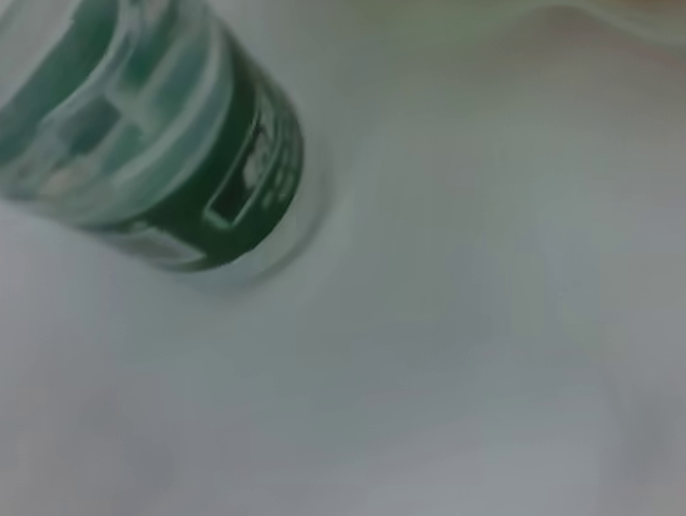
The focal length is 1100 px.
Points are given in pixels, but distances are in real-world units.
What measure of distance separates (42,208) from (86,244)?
99 millimetres

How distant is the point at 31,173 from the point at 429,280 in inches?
4.72

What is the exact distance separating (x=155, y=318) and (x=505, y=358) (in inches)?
3.95

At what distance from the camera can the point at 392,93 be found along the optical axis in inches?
12.21

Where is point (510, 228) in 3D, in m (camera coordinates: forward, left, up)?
(0.293, -0.045, 0.008)

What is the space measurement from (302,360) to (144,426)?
48mm

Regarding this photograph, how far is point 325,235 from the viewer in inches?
12.07

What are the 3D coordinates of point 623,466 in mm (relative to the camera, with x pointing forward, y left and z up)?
(273, -70, -51)

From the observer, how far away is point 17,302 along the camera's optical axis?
32.7cm

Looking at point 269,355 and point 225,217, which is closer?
point 225,217

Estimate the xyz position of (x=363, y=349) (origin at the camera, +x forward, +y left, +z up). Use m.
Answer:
(0.296, -0.006, -0.025)

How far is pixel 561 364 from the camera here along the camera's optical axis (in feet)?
0.93

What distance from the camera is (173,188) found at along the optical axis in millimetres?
233

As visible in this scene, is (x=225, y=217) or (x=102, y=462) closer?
(x=225, y=217)

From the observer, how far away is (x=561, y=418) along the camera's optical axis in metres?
0.28

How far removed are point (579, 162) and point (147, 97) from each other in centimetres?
13.0

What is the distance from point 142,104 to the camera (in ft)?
0.69

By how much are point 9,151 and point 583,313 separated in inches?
5.93

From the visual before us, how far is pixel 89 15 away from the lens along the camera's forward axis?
190 millimetres

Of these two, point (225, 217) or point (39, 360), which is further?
point (39, 360)

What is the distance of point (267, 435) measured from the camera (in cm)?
29.8
